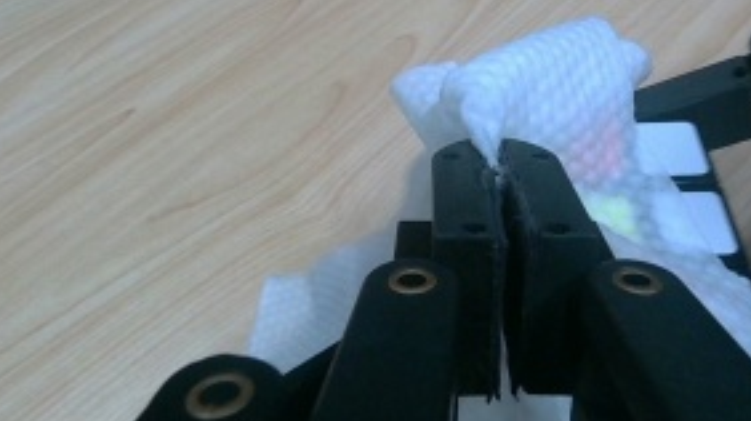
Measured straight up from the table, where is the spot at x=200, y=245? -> It's 0 inches up.
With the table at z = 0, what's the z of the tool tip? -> I'd estimate 4 inches.
